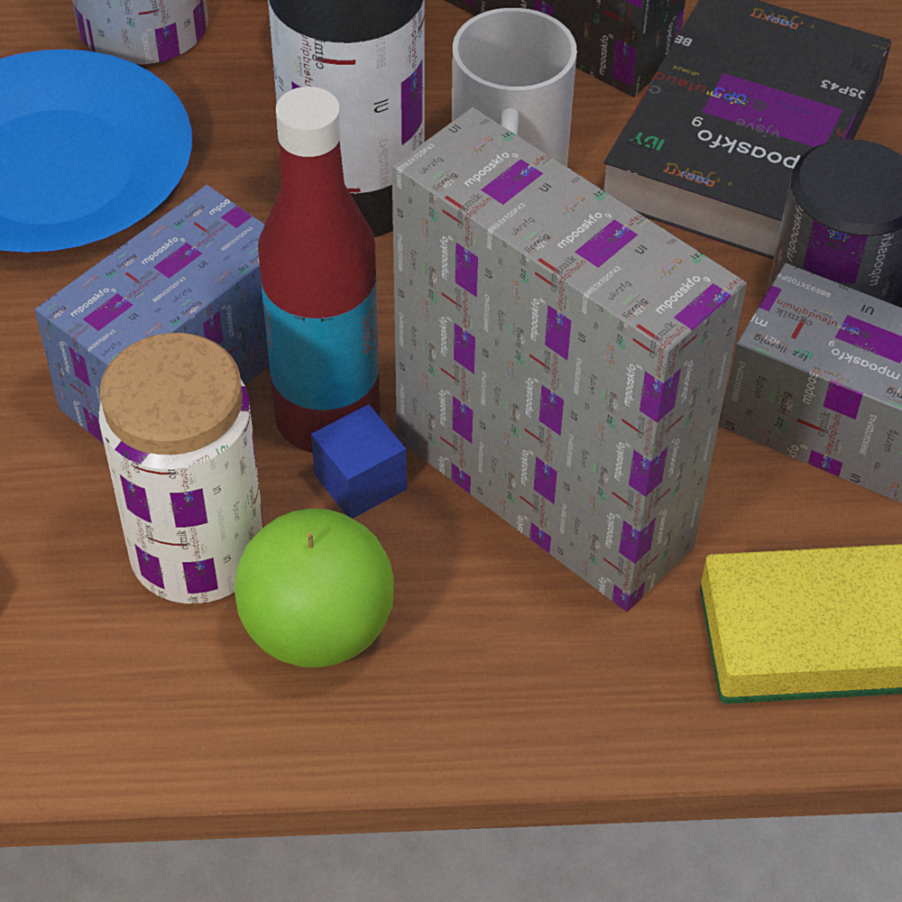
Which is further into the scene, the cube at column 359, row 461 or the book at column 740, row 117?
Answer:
The book
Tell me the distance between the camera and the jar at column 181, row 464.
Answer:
35.4in
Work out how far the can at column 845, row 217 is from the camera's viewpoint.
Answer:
40.3in
